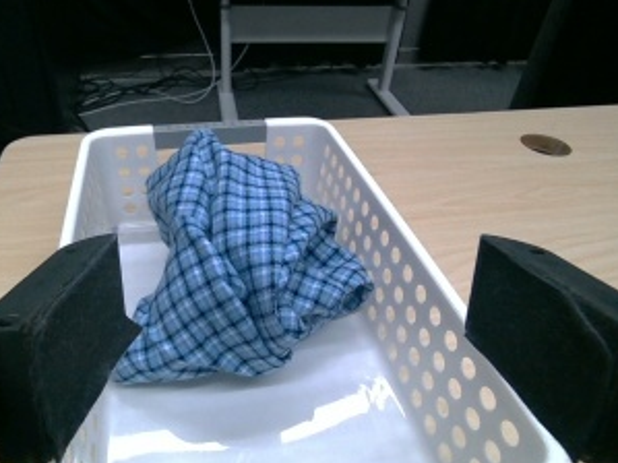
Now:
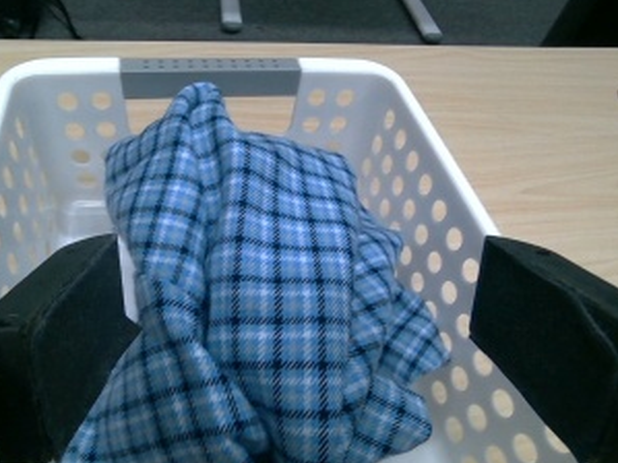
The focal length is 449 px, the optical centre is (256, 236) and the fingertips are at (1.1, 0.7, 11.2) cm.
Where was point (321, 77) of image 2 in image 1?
[280, 128]
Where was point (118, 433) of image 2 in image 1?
[173, 321]
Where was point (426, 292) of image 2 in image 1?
[360, 254]
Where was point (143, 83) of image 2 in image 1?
[167, 139]
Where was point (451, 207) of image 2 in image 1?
[371, 204]
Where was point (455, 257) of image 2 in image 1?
[376, 233]
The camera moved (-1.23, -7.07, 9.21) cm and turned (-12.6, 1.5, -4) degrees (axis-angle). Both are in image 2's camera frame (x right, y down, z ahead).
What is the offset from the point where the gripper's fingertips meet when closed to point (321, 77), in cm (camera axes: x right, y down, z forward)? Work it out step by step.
In image 1: (280, 128)
Lens distortion: small
Corrected for the turn = (280, 128) rotated by (12.6, -1.5, 4) degrees = (281, 18)
Parallax in y = 18 - 77 = -59 px
Pixels from centre = 18 - 236 = -218 px
Depth = (focal length · move down - pixels from centre · move ahead) / parallax = (449 · (-7.07) - (-218) · 9.21) / (-59) = (-3174.43 - (-2007.78)) / (-59) = -1166.65 / (-59) = 19.8 cm
Right of the camera = (x - centre x) · depth / focal length = (321 - 256) · 19.8 / 449 = 2.9 cm
Down from the camera = (y - centre y) · depth / focal length = (77 - 236) · 19.8 / 449 = -7.0 cm
Offset = (right, down, depth) - fingertips = (2.9, -7.0, 19.8) - (1.1, 0.7, 11.2) = (1.8, -7.7, 8.6) cm
Between the fingers? no
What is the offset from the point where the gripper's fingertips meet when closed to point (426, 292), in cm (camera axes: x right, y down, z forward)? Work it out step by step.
In image 1: (360, 254)
Lens distortion: small
Corrected for the turn = (360, 254) rotated by (12.6, -1.5, 4) degrees = (351, 162)
Parallax in y = 162 - 292 = -130 px
Pixels from centre = 162 - 236 = -74 px
Depth = (focal length · move down - pixels from centre · move ahead) / parallax = (449 · (-7.07) - (-74) · 9.21) / (-130) = (-3174.43 - (-681.54)) / (-130) = -2492.89 / (-130) = 19.2 cm
Right of the camera = (x - centre x) · depth / focal length = (426 - 256) · 19.2 / 449 = 7.3 cm
Down from the camera = (y - centre y) · depth / focal length = (292 - 236) · 19.2 / 449 = 2.4 cm
Offset = (right, down, depth) - fingertips = (7.3, 2.4, 19.2) - (1.1, 0.7, 11.2) = (6.2, 1.7, 8.0) cm
Between the fingers? no
